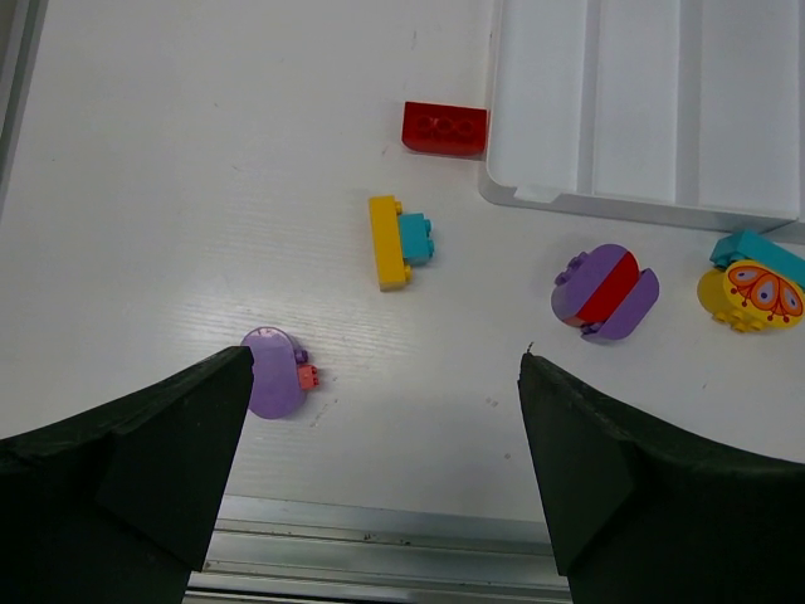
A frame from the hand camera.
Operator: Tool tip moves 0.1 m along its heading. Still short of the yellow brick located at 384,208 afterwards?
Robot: Yes
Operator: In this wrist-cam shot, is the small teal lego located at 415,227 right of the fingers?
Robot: Yes
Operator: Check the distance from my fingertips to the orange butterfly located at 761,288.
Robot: Roughly 0.337 m
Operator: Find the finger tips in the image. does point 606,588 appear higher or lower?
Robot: Lower
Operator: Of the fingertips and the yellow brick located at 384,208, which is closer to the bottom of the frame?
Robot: The fingertips
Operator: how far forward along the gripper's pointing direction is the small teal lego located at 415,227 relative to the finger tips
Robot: Roughly 0.186 m
